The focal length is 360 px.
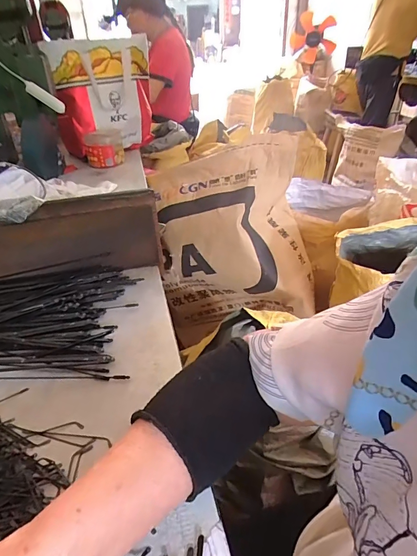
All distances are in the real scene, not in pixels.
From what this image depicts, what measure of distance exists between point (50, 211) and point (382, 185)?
3.548 feet

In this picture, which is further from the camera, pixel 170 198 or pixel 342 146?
pixel 342 146

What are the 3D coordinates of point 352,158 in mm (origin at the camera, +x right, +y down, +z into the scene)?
(974, -813, 2397)

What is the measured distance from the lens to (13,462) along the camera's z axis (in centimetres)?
30.1

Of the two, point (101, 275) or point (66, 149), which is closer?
point (101, 275)

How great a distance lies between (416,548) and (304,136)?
151.2 cm

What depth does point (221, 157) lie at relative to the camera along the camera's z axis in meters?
0.81

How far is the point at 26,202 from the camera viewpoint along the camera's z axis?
454 mm

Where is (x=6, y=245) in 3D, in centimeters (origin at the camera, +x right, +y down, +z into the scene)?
(-28.1, -4.5, 48.5)

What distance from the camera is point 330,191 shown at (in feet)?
3.96

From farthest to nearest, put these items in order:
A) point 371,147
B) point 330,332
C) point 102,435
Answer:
point 371,147 > point 102,435 > point 330,332

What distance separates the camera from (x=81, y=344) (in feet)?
1.32

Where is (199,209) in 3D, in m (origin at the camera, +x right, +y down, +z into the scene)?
(-0.022, -0.173, 0.886)

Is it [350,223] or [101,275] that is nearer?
[101,275]

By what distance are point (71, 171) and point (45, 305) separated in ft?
1.96

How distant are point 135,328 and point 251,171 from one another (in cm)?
53.2

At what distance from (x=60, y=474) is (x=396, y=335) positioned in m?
0.28

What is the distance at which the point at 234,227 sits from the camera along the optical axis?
2.683 ft

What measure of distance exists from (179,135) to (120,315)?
45.21 inches

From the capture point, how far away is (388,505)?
22.1cm

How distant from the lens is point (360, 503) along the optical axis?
0.25 metres

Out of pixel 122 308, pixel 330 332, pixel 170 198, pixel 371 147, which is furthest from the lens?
pixel 371 147

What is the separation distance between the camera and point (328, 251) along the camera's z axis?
104.8 cm
